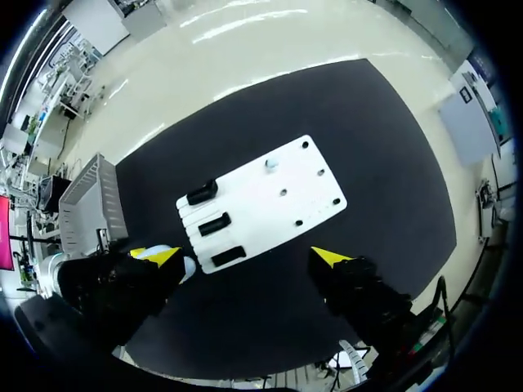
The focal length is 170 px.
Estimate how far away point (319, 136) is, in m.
0.324
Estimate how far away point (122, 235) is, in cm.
31.8
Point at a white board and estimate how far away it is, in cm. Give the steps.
Pixel: (264, 199)
Opposite edges: (240, 167), (279, 244)
Span in the image = √((279 - 240)² + (244 - 167)²) = 86 px
Actual span ≈ 15.9 cm
Depth = focal length × actual span / span in the image = 170 × 15.9 / 86 = 31.4 cm
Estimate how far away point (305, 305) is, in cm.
26.8
